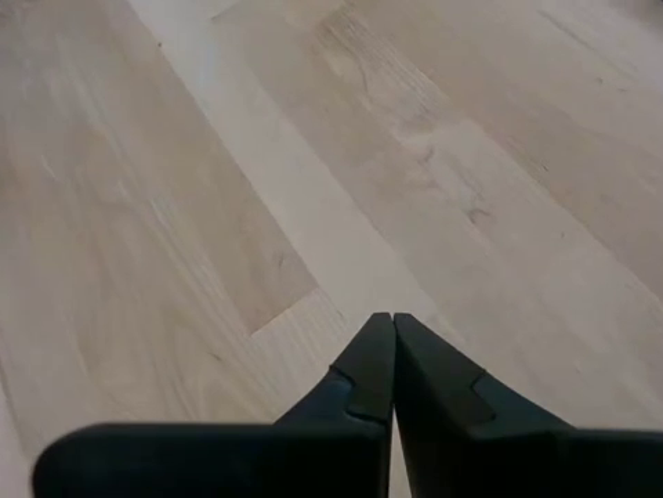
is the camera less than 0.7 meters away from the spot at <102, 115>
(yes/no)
Yes.
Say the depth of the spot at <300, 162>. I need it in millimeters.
Its depth is about 298 millimeters.
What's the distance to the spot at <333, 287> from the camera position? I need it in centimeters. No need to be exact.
26 centimeters from the camera.
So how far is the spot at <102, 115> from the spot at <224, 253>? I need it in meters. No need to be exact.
I'd say 0.17 meters.
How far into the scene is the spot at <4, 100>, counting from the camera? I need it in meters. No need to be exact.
Somewhere near 0.38 meters.
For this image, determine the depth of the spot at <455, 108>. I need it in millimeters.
Approximately 291 millimeters.
